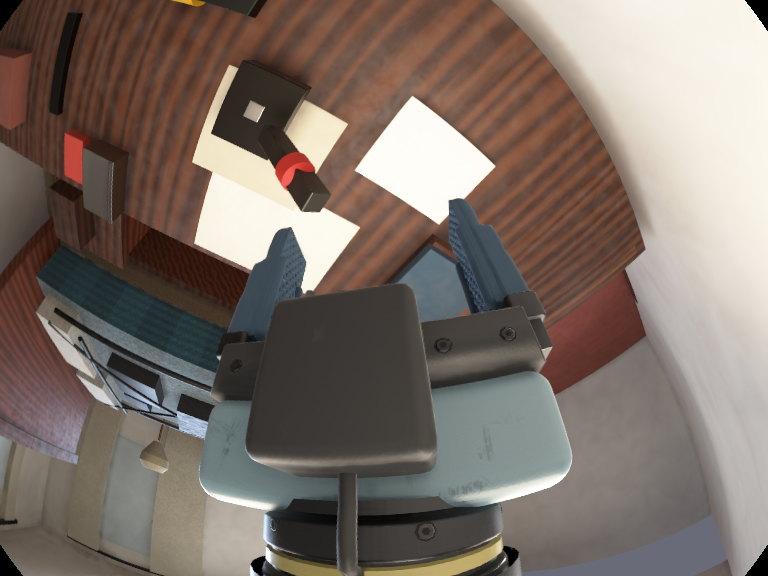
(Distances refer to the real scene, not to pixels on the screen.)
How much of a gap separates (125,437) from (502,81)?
4982 mm

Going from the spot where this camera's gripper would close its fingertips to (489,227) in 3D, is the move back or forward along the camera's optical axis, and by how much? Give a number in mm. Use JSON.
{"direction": "back", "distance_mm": 38}

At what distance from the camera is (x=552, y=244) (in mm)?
657

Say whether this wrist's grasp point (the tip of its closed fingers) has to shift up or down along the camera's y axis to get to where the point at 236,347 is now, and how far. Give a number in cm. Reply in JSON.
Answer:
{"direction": "down", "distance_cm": 5.1}

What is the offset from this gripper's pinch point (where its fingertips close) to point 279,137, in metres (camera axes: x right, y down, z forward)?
(-0.127, -0.160, 0.148)

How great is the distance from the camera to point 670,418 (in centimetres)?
200.9

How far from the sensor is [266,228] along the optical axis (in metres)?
0.587

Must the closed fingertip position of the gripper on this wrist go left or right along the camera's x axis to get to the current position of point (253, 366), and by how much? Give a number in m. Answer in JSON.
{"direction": "left", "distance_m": 0.031}

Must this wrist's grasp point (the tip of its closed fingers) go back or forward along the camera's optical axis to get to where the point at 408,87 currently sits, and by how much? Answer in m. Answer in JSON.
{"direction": "forward", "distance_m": 0.243}

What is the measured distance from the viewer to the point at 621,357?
10.101ft

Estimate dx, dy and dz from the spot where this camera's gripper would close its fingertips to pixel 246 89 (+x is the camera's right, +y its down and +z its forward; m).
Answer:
(-0.207, -0.276, 0.163)

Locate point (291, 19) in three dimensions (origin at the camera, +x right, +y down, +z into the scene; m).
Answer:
(-0.154, -0.446, 0.290)

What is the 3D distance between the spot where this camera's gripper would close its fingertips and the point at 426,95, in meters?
0.409

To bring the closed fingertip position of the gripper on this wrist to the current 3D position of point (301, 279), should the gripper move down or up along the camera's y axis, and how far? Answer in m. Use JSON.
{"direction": "down", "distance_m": 0.027}

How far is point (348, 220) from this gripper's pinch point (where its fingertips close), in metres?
0.458

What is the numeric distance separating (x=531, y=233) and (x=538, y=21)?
0.513 m

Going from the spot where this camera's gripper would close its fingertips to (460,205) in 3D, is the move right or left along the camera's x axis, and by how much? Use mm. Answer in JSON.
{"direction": "right", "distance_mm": 46}

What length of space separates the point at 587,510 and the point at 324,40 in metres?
5.208

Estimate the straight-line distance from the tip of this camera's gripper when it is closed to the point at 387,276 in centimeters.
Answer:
56.1

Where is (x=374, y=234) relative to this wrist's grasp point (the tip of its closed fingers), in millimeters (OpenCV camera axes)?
(-15, -89, 467)
